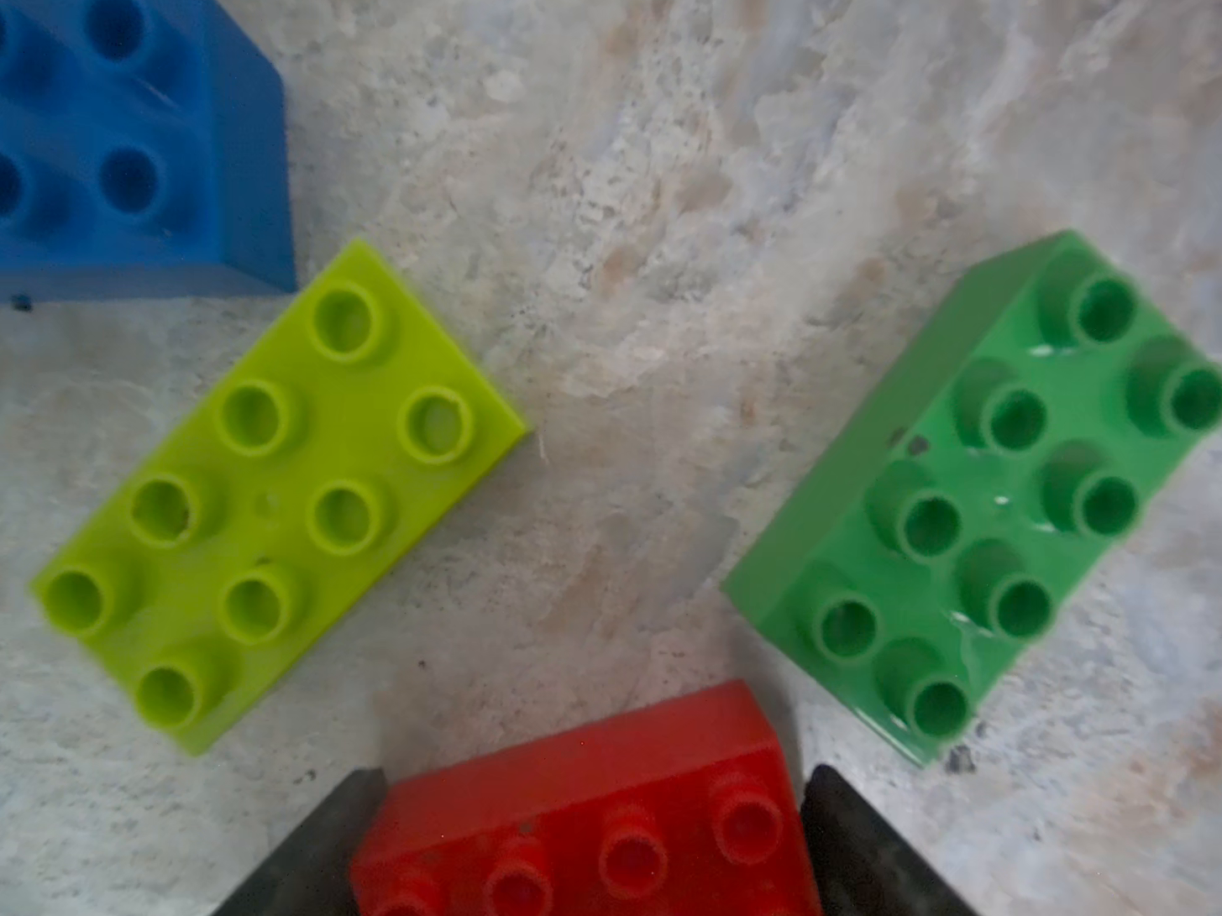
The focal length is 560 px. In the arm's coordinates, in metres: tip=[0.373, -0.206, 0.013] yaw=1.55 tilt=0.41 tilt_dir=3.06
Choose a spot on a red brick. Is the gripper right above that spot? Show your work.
Red brick: pixel (595, 820)
Going straight down, the gripper lands at: (592, 785)
Offset right in the image ≈ 0.000 m
Offset up in the image ≈ 0.008 m (as if seen from straight overhead; perspective puts the point's pixel below the landing spot)
Image right, in the arm's axes = (cos(yaw), sin(yaw)) = (cos(1.55), sin(1.55)) = (0.021, 1.000)
Image up, in the arm's axes = (-sin(yaw), cos(yaw)) = (-1.000, 0.021)
Move = offset right × image right + offset up × image up = 0.000 × (0.021, 1.000) + 0.008 × (-1.000, 0.021) = (-0.008, 0.000) m
Goal = tip + move = (0.373, -0.206) + (-0.008, 0.000) = (0.365, -0.206) m
Length of the move = √((-0.008)² + 0.000²) = 0.008 m
Lined up (within 0.02 m)? 0.008 < 0.02, so yes
